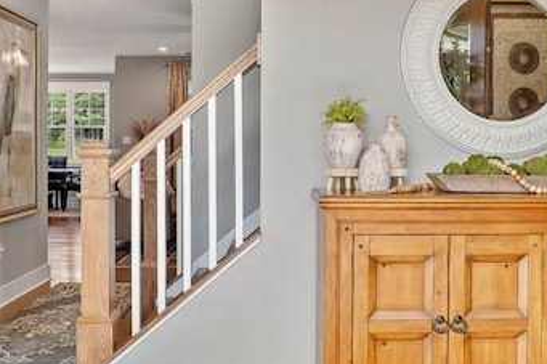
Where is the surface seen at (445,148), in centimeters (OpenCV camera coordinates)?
(76, -15, 258)

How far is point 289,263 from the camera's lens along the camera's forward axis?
2.62 metres

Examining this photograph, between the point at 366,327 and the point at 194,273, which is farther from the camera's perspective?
the point at 194,273

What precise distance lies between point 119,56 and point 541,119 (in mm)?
8496

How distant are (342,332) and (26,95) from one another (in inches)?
137

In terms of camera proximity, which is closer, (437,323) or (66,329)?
(437,323)

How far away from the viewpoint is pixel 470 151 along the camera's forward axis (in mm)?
2566

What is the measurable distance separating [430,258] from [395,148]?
0.48 metres

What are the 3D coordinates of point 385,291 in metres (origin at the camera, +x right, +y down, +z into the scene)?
(0.41, 0.40, 2.16)

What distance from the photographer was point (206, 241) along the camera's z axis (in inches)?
152

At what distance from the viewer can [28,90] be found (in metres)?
4.59

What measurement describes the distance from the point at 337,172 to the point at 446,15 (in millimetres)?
869

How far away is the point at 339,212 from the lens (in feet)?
7.00

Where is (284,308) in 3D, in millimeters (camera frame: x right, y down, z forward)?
(51, 560, 2634)

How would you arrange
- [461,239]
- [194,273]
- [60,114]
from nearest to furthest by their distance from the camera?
[461,239], [194,273], [60,114]

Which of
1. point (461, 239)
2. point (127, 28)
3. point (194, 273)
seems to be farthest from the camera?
point (127, 28)

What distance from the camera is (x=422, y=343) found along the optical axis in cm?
217

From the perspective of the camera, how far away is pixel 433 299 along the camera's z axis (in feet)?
7.03

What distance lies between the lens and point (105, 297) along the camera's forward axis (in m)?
2.62

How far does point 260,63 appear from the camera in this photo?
2.59 meters

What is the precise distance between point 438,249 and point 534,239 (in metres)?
0.36

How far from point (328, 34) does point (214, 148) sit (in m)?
0.72
